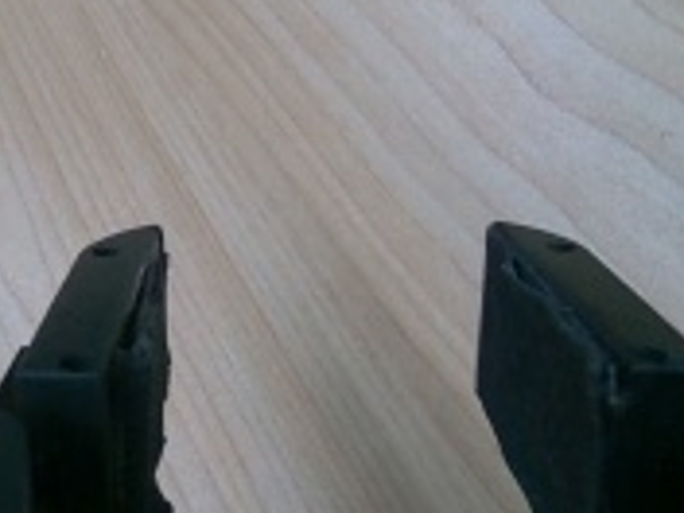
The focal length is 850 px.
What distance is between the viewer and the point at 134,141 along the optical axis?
0.590 feet

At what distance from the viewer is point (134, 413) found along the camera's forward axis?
79 millimetres

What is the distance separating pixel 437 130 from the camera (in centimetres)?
17.1

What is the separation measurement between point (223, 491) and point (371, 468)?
1.06 inches

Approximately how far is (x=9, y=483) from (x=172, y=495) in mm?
95

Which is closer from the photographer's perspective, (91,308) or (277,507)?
(91,308)

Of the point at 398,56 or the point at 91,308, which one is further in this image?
the point at 398,56

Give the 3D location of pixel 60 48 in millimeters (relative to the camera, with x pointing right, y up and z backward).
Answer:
(-66, 49, -191)

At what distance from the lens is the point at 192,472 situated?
0.154 metres

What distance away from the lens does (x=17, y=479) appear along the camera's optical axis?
6.3 centimetres

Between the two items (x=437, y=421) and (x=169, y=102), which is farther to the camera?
(x=169, y=102)

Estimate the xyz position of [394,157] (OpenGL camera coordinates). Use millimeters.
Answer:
(10, 20, -171)

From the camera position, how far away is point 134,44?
189 millimetres

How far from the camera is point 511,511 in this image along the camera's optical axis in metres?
0.146

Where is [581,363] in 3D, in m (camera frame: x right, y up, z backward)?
(0.021, -0.009, -0.078)

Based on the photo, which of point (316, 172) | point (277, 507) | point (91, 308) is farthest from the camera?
point (316, 172)

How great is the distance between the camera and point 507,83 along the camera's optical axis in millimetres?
173

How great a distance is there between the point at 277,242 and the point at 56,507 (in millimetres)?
100

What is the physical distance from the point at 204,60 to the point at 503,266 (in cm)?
11.0

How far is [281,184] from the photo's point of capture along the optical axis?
6.77 inches

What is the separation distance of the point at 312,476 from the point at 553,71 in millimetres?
92

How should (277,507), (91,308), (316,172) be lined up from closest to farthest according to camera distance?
1. (91,308)
2. (277,507)
3. (316,172)
